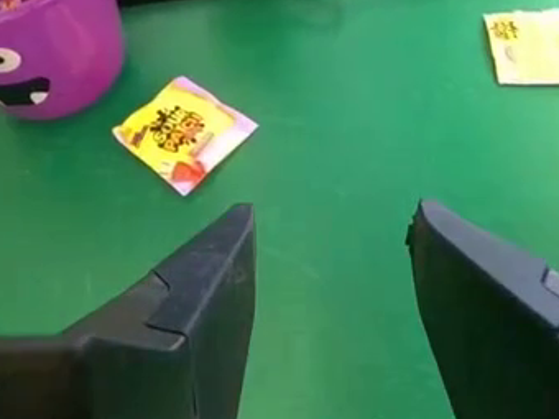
Camera's-eye view: which sideways move, right or left, would risk hitting the yellow candy packet @ <183, 132>?
Left.
If the yellow Sour Patch packet @ <540, 48> and the yellow candy packet @ <183, 132> were both pushed leftward across the camera's view, which of the yellow candy packet @ <183, 132> or the yellow Sour Patch packet @ <540, 48> would be in the lead?
The yellow candy packet.
